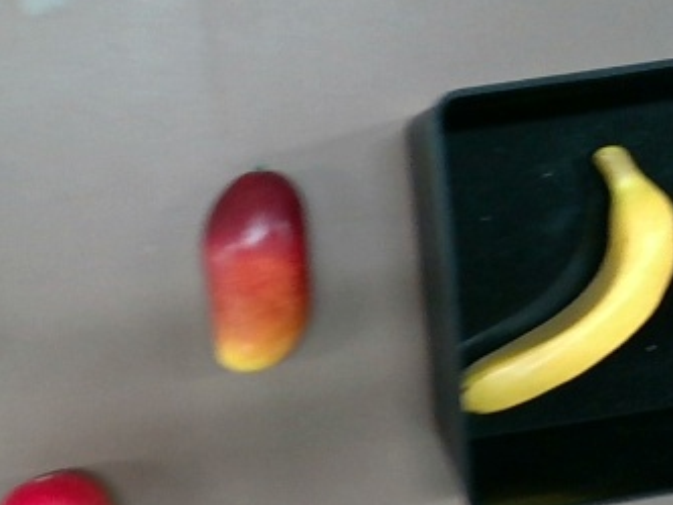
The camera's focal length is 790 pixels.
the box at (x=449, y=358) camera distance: 43.9 cm
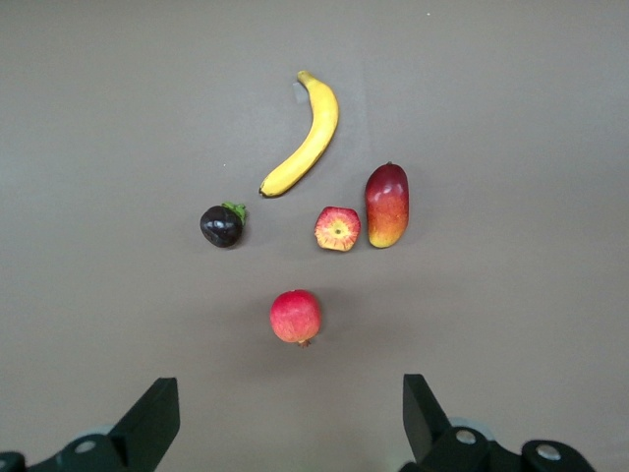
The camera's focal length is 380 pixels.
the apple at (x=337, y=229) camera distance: 53.2 cm
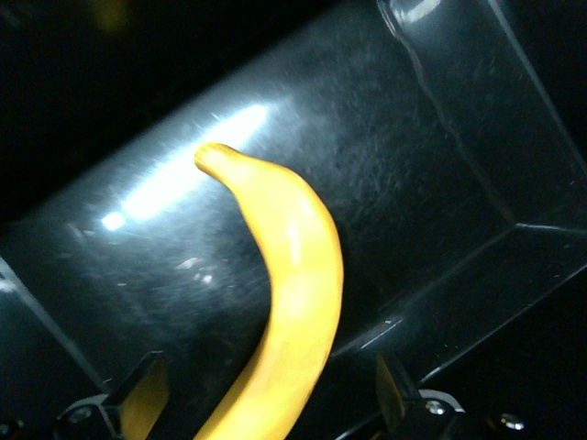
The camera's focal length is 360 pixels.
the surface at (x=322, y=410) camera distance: 20.7 cm
